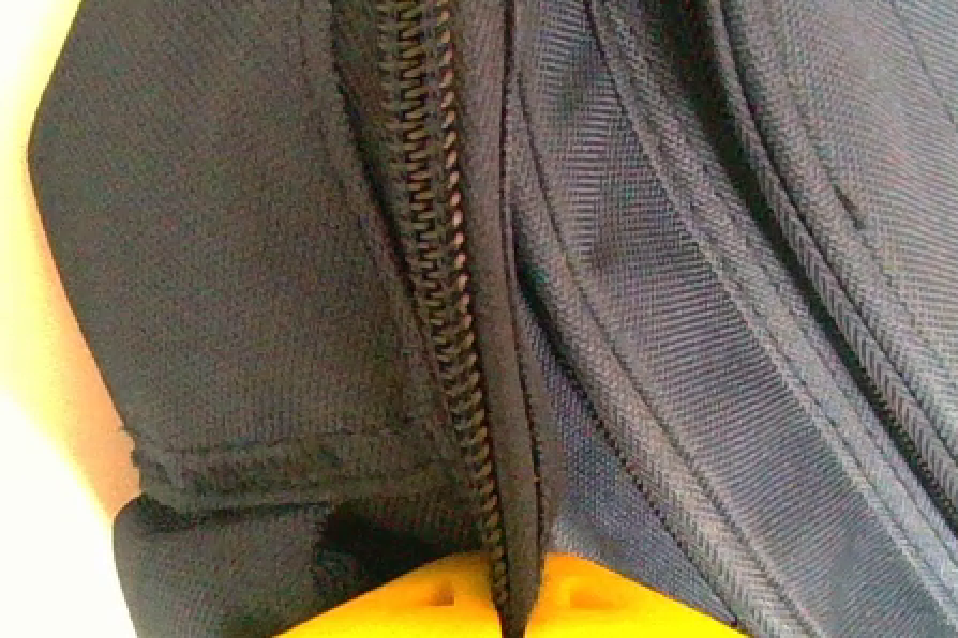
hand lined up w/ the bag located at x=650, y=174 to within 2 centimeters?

no

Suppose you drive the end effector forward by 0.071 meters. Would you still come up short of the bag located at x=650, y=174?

no

